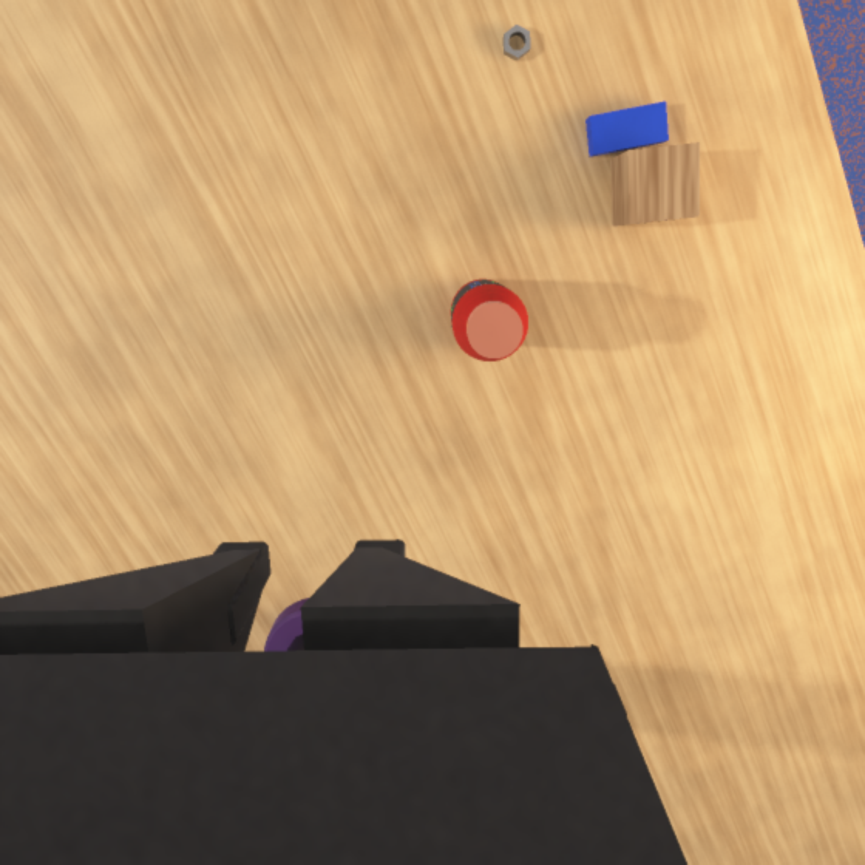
<question>Fingertips to the bottle near (488, 320): how far? A rough figure will do. Answer in a sentence.</question>
<answer>The separation between the fingertips and the bottle near (488, 320) measures 245 mm.</answer>
<question>Fingertips to the nut near (522, 36): how far? A rough figure will do. Answer in a sentence.</question>
<answer>The separation between the fingertips and the nut near (522, 36) measures 398 mm.</answer>
<question>Fingertips to the block near (627, 128): how far? A rough figure will do. Answer in a sentence.</question>
<answer>The separation between the fingertips and the block near (627, 128) measures 387 mm.</answer>
<question>Fingertips to the cube near (655, 184): how far? A rough figure will do. Answer in a sentence.</question>
<answer>The separation between the fingertips and the cube near (655, 184) measures 356 mm.</answer>
<question>Fingertips to the point at (234, 19): how far? A rough figure will do. Answer in a sentence.</question>
<answer>The separation between the fingertips and the point at (234, 19) measures 414 mm.</answer>
<question>Fingertips to the point at (220, 124): how far? A rough figure will do. Answer in a sentence.</question>
<answer>The separation between the fingertips and the point at (220, 124) measures 393 mm.</answer>
<question>Say the move that gets the fingers lined up with the point at (145, 172). A rough figure will do. Answer in a sentence.</question>
<answer>For a straight-on approach to the point at (145, 172), shift the end effector 171 mm left and 108 mm up.</answer>
<question>Would the gripper still be short of the point at (145, 172) after advancing 200 mm in the direction it points?</question>
<answer>yep</answer>
